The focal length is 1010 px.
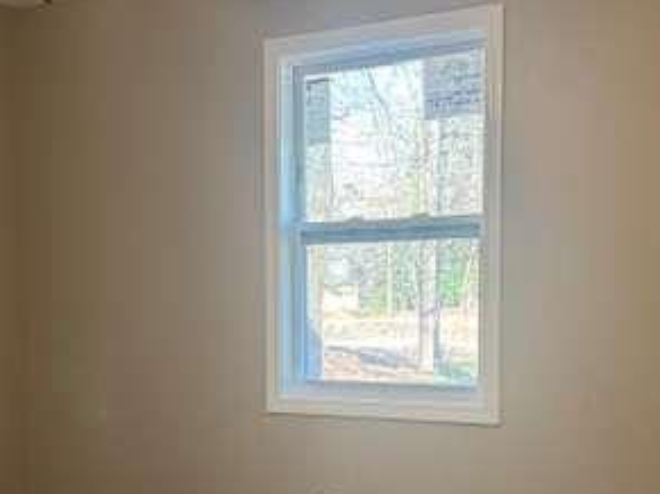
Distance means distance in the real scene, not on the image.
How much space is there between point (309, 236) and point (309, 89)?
0.57 m

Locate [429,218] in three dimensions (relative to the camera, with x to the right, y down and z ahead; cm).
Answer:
(36, -10, 376)

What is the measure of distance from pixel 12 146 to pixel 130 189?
0.64 m

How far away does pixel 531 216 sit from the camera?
11.7 feet

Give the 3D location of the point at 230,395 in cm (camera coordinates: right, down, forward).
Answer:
(-40, 60, 401)

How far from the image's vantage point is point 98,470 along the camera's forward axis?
14.0 feet

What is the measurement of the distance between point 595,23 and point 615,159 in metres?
0.45

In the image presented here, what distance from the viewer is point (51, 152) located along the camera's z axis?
4444 millimetres

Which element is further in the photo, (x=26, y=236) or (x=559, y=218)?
(x=26, y=236)

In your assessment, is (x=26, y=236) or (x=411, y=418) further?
(x=26, y=236)

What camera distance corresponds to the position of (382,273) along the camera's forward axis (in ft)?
12.6

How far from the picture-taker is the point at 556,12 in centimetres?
357

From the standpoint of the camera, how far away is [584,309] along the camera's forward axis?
3.48m

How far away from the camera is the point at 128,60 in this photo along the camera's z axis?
429 cm

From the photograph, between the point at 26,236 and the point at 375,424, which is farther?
the point at 26,236

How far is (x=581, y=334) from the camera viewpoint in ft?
11.4

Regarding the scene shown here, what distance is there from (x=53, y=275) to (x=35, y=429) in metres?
0.71

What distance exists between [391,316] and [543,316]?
58 centimetres

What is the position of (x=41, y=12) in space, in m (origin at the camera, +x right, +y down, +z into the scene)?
(-1.27, -1.03, 4.48)

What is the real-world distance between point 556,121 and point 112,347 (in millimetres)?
2019

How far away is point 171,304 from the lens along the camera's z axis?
4.16 m
